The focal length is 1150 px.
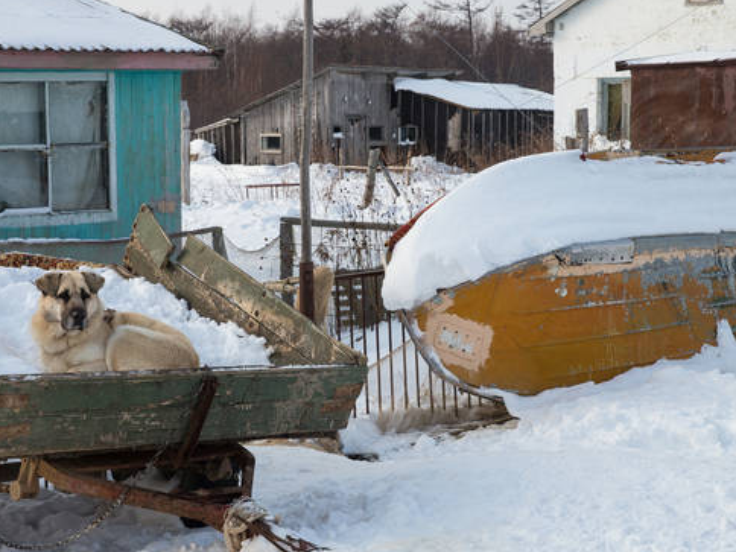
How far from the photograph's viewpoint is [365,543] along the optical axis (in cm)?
525

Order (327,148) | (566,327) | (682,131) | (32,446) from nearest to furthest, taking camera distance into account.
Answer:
(32,446) < (566,327) < (682,131) < (327,148)

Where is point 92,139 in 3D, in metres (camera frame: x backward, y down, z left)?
(-11.66, -1.40, 2.82)

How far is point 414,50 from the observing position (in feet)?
231

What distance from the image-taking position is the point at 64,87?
11.4 metres

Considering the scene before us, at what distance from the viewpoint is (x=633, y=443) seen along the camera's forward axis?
22.3ft

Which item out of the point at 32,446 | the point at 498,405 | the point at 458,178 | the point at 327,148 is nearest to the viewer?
the point at 32,446

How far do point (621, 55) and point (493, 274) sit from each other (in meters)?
26.9

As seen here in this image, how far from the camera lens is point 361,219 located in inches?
731

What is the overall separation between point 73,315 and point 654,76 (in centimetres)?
1916

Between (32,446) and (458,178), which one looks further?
(458,178)

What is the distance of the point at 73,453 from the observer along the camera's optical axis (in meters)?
5.08

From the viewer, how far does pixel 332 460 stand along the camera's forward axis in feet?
24.2

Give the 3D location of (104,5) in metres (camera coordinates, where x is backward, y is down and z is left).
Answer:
(-12.54, -2.99, 2.91)

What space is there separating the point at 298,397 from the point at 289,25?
2904 inches

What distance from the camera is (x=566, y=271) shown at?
7.71 m

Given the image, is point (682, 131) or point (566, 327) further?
point (682, 131)

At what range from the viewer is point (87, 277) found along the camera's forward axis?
18.4 feet

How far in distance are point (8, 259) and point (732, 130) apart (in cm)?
1732

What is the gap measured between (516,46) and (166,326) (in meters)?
74.4

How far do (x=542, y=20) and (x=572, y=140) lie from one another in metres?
11.8

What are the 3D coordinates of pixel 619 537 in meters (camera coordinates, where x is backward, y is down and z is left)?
(-5.07, 1.13, -1.09)

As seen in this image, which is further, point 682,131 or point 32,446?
point 682,131
